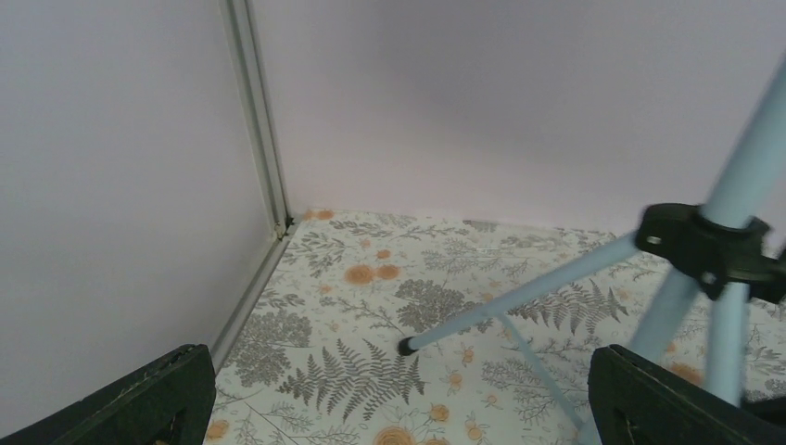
- sideways move to the tripod: Right 155 mm
- range to the tripod: 202 mm
